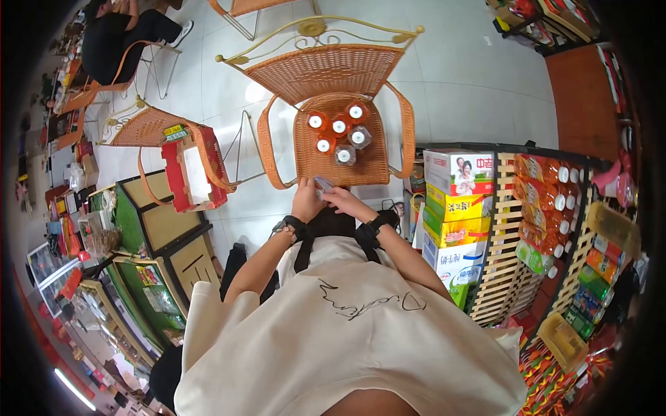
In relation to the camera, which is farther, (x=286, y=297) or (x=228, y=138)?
(x=228, y=138)

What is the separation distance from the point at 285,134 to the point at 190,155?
2.028ft

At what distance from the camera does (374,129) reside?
0.839 m

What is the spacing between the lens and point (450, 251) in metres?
0.733

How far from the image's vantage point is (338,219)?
2.677 ft

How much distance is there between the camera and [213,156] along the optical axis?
2.961ft

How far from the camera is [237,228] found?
4.974ft

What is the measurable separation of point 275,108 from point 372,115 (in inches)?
27.41

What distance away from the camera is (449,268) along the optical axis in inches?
29.89

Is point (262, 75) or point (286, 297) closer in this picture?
point (286, 297)

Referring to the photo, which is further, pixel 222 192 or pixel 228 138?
pixel 228 138

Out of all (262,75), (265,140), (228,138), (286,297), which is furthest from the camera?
(228,138)

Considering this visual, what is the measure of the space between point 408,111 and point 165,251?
1.508 metres

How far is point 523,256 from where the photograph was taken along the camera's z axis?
51.9 cm

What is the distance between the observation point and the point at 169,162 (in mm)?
891

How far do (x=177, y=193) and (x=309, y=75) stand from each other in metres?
0.929

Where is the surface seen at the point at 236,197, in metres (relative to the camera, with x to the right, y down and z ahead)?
(-0.731, -0.045, 1.532)

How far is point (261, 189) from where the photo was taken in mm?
1607

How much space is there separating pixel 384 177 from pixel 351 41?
2.014 feet

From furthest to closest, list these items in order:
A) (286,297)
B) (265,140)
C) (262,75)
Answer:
(265,140)
(262,75)
(286,297)

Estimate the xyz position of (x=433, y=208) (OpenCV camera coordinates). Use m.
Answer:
(0.421, 0.021, 0.807)

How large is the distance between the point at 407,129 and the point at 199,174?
105.3 centimetres

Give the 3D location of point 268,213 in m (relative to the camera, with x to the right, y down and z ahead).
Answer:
(-0.477, 0.072, 1.574)
